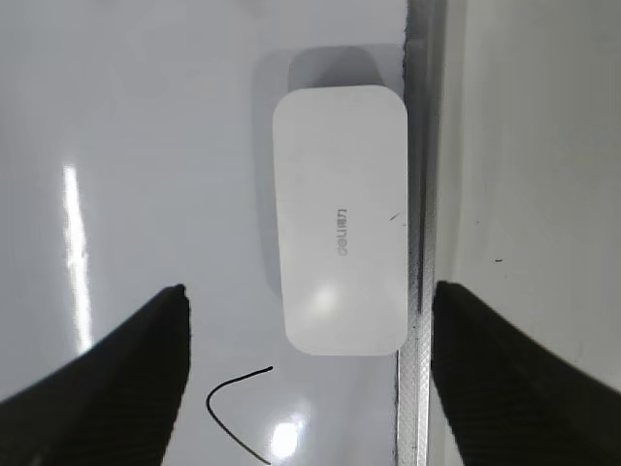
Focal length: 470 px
Measured from the camera, the farther of the eraser at <341, 218> and pixel <270, 260> is pixel <270, 260>.
From where the picture was taken, pixel <464, 186> is about 24 centimeters away.
Pixel <580, 65> lies at roughly 22 centimeters from the camera.
distance from the eraser at <341, 218> to pixel <600, 416> is roughly 15 centimeters
Relative to the camera, pixel <123, 397> sits at a depth of 8 centimeters.
From the lens, pixel <600, 416> is about 7 centimeters away.
